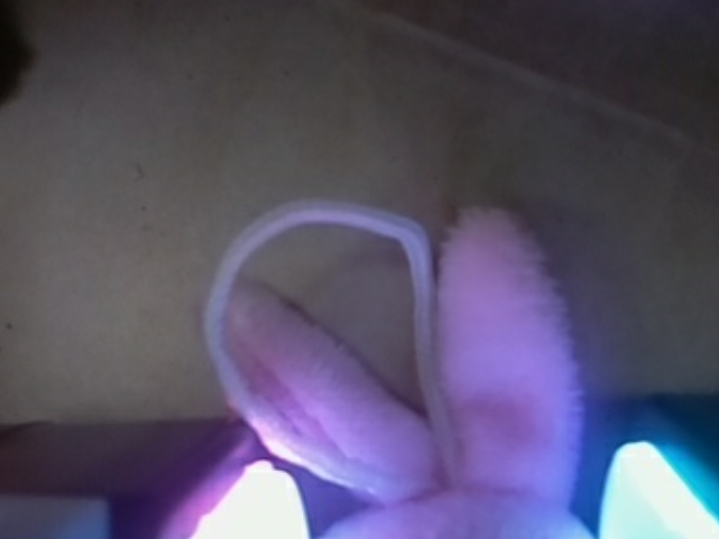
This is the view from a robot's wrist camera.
depth of the spot at (192, 82)
Roughly is fine. Use a full sentence.
Seen from the camera, the spot at (192, 82) lies at a depth of 7 cm.
Range to the spot at (93, 90)? Roughly is fine. Use a full sentence.
Measured from the camera, the spot at (93, 90) is 7 cm away.
Is the spot at (42, 279) at less than 10 cm from the camera?
Yes
please estimate depth for the spot at (302, 114)
Roughly is fine. Use a full sentence.
The spot at (302, 114) is at a depth of 7 cm.
Depth to the spot at (181, 48), please. Roughly is fine. Use a full sentence.
The spot at (181, 48) has a depth from the camera of 7 cm.
The spot at (685, 130) is how far from the camera? Roughly is fine. Use a full sentence.
Measured from the camera, the spot at (685, 130) is 7 cm away.
dist the spot at (302, 114) to the spot at (685, 130)? Roughly is fine. Use a full sentence.
From the spot at (302, 114) to the spot at (685, 130) it is 4 cm.
